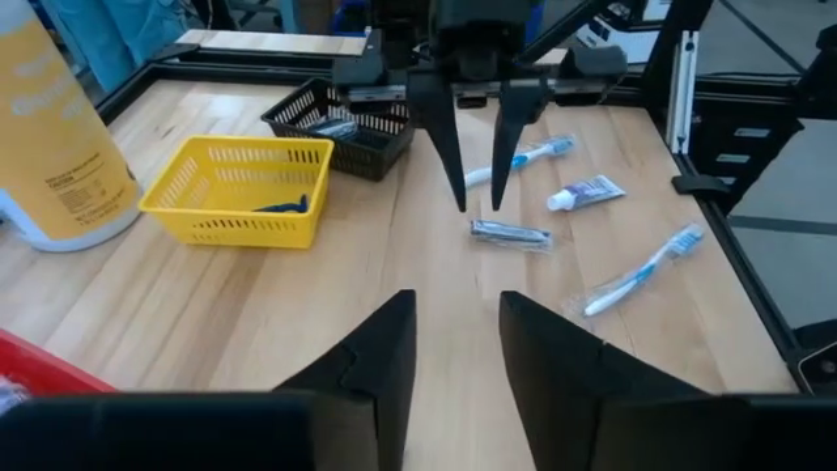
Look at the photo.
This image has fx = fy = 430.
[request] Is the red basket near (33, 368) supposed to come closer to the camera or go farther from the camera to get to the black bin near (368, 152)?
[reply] farther
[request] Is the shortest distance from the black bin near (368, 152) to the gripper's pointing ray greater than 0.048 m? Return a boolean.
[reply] true
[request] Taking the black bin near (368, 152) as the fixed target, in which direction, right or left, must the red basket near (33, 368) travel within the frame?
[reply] right
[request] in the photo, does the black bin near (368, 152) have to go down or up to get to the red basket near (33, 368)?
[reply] down
